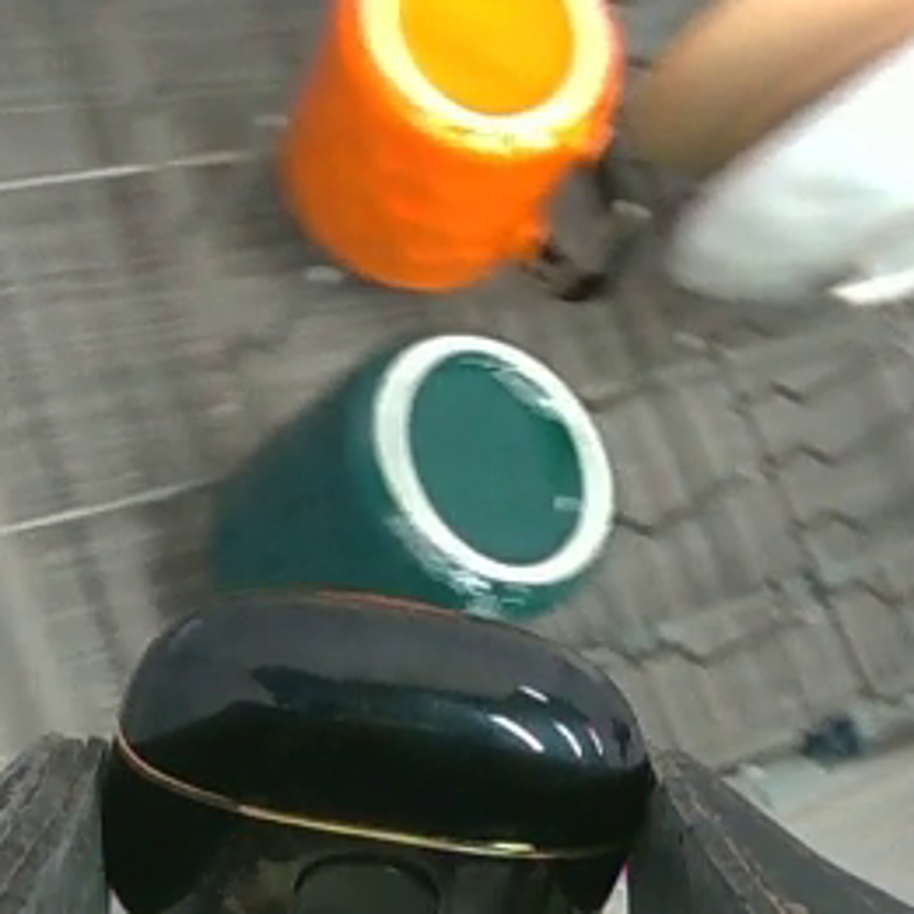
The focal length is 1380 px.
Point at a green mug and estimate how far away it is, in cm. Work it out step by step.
Pixel: (442, 478)
Edge pixels: (255, 453), (611, 489)
Size in pixels = √((611 - 255)² + (489 - 453)²) = 358 px
Physical size ≈ 9.7 cm
Depth = focal length · physical size / size in pixels = 1380 · 9.7 / 358 = 37.4 cm
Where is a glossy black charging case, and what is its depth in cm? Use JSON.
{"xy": [379, 800], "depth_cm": 12.7}
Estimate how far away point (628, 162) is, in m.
0.412
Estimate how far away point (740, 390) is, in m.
0.555
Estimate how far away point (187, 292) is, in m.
0.475
